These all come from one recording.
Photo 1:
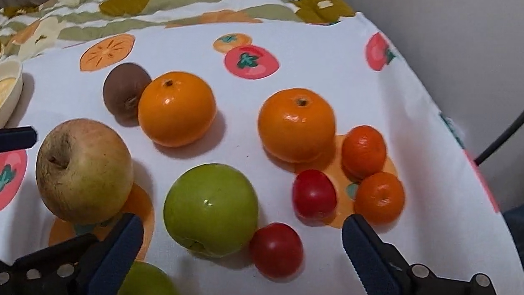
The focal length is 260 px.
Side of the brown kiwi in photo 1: left.
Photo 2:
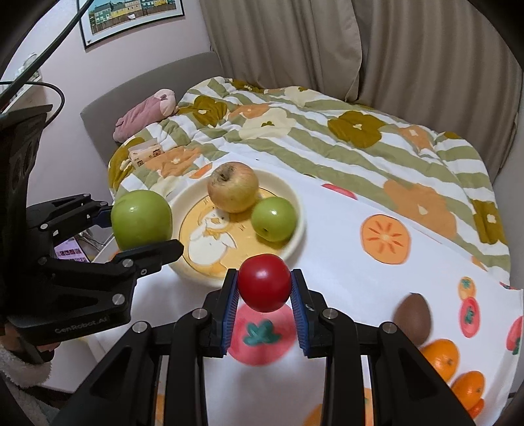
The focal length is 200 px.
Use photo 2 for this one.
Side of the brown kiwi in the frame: right.
